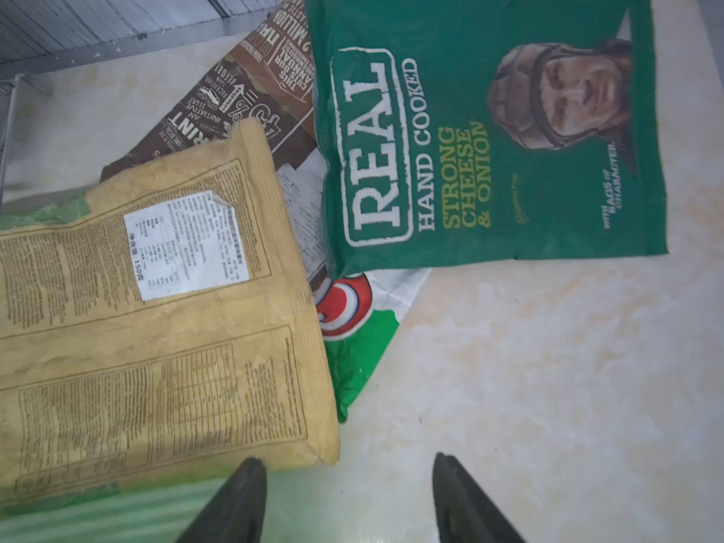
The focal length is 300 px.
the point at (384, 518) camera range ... 21 cm
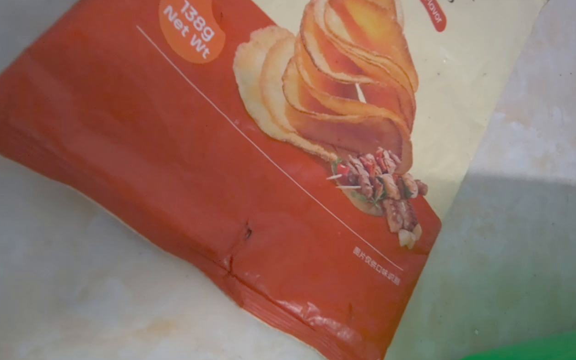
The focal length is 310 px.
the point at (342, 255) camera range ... 14 cm
